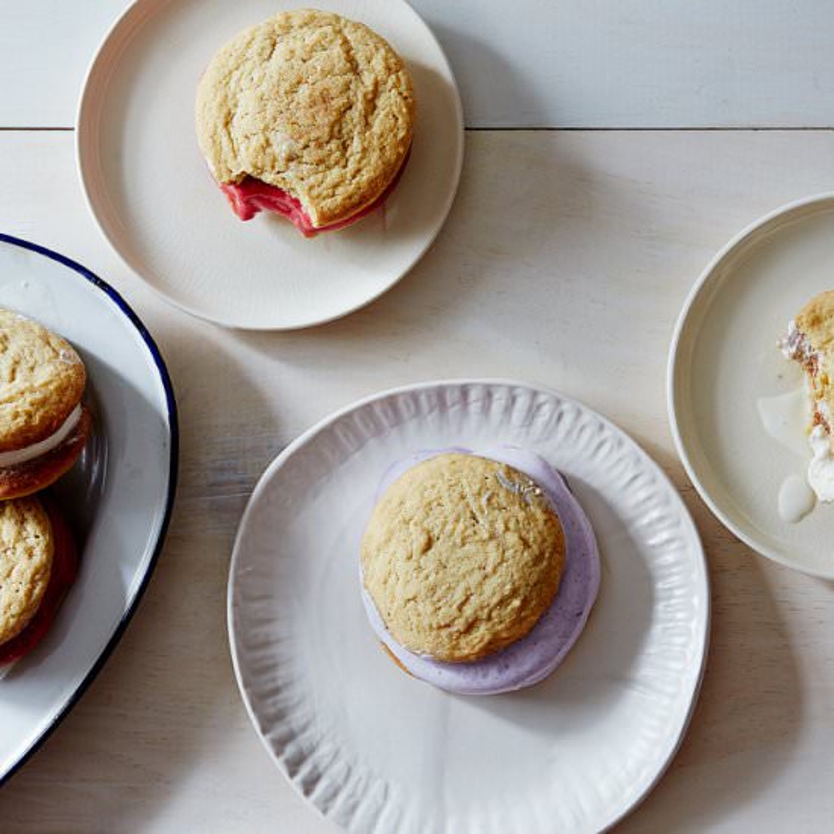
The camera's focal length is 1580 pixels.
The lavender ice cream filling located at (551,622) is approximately 8.2 centimetres in width.
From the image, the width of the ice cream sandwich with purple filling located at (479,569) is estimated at 8.5 centimetres.
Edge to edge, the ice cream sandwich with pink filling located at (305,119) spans 7.6 centimetres.
